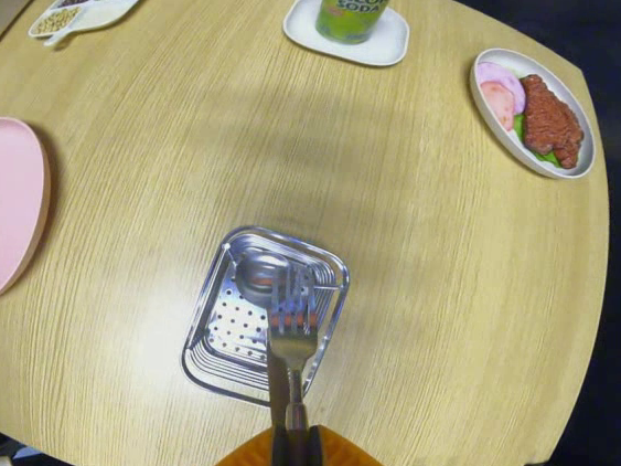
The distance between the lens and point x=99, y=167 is 28.6 centimeters.
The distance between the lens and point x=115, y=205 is 28.2 centimeters.
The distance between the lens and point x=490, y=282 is 31.6 centimeters.
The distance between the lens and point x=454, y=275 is 31.2 centimeters.
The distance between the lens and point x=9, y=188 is 25.9 centimeters.
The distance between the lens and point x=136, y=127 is 29.9 centimeters.
